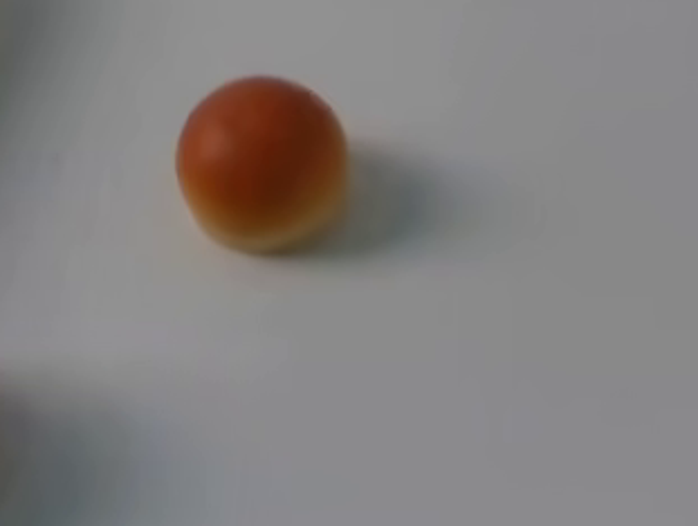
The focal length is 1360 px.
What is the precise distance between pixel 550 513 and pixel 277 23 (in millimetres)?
265

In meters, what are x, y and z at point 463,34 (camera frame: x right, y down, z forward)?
(0.049, -0.098, 0.585)

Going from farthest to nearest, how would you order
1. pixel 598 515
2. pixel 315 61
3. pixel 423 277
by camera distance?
1. pixel 315 61
2. pixel 423 277
3. pixel 598 515

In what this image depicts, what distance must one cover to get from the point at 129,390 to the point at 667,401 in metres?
0.184

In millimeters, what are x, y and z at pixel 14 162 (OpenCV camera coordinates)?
(-132, -40, 553)

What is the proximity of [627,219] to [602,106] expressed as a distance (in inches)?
2.44

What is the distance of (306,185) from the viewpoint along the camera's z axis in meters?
0.494

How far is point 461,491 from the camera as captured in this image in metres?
0.440

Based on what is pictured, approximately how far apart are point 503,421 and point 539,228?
0.088 metres

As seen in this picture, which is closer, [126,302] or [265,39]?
[126,302]

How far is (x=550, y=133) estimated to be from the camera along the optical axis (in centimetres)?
54.2

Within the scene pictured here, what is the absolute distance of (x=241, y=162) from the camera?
486 mm

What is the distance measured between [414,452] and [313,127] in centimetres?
12.5

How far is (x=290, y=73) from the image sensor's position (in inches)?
22.71

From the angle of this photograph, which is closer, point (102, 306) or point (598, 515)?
point (598, 515)

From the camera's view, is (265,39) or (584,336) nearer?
(584,336)

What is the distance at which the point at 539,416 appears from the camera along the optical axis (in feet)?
1.496

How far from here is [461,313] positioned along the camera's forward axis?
487 mm

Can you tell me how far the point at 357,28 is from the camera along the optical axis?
0.592 metres

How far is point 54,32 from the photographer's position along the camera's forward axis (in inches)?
23.78

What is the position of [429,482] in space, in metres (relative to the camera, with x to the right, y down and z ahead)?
(0.026, 0.071, 0.443)

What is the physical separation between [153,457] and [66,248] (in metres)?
0.103

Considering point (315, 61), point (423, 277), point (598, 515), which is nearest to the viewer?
point (598, 515)
